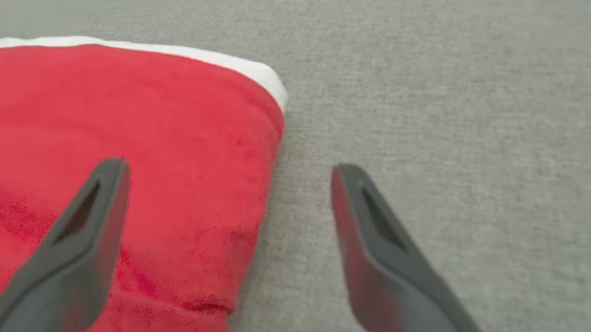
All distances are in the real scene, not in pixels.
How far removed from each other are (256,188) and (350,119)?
2.60 inches

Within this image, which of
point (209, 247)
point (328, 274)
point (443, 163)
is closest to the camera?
point (209, 247)

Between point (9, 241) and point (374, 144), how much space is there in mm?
125

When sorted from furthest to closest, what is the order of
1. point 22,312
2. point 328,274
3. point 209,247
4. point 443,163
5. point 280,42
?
point 280,42 > point 443,163 > point 328,274 > point 209,247 > point 22,312

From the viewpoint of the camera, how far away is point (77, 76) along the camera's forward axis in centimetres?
17.1

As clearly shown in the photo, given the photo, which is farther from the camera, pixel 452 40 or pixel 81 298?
pixel 452 40

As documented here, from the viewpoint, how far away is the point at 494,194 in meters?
0.171

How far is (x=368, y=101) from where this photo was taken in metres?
0.213

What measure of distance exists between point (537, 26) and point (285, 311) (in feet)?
0.585

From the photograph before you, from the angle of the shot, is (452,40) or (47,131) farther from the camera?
(452,40)

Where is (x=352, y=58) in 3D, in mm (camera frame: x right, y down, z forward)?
(25, -49, 237)

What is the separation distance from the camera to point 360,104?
0.211 metres

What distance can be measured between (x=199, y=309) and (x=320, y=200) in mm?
63

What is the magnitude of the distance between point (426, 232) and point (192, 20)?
19.2 centimetres

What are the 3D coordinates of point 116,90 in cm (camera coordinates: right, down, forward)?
(-6.0, -2.5, 16.7)

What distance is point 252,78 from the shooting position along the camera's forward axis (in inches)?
7.16

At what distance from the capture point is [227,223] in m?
0.140

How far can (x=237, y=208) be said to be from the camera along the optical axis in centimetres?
14.5

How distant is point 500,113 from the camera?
19.8 cm

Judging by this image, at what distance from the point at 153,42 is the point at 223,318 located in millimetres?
188

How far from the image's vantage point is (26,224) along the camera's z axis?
0.129 meters

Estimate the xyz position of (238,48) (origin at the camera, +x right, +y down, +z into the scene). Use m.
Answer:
(-0.029, -0.059, 0.256)

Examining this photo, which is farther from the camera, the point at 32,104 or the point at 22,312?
the point at 32,104
